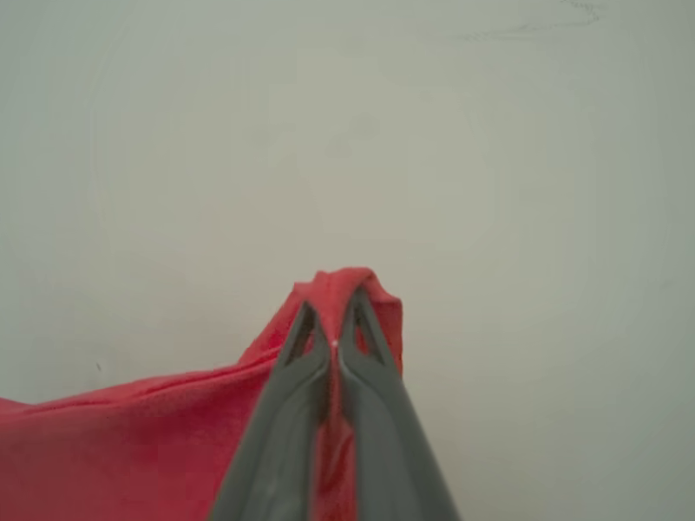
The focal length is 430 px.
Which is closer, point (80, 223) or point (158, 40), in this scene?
point (158, 40)

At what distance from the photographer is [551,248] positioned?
1.052 ft

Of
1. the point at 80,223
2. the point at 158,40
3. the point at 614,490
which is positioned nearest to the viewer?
the point at 614,490

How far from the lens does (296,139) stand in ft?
1.24

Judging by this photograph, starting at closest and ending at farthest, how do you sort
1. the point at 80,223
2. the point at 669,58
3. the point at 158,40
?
the point at 669,58
the point at 158,40
the point at 80,223

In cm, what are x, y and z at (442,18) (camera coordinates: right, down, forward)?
(7.3, -18.5, 33.3)

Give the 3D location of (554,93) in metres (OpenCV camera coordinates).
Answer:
(0.151, -0.122, 0.313)

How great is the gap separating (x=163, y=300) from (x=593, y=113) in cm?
41.5

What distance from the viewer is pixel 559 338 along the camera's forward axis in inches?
12.51

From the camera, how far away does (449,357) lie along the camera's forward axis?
1.116 ft

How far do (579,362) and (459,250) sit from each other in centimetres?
12.5

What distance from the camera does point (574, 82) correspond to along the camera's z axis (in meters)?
0.31

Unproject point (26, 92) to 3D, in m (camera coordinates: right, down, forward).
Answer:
(-0.334, -0.175, 0.448)

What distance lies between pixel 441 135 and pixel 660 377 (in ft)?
0.81

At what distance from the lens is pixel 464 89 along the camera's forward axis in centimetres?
33.2

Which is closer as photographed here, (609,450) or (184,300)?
(609,450)

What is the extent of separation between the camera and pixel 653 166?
29.7 cm

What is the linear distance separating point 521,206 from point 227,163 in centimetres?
25.9

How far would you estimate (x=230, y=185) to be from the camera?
0.40m

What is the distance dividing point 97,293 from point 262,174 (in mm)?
237

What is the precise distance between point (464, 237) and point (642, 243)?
0.414 ft

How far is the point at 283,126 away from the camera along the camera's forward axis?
14.95 inches

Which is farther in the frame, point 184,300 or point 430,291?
point 184,300
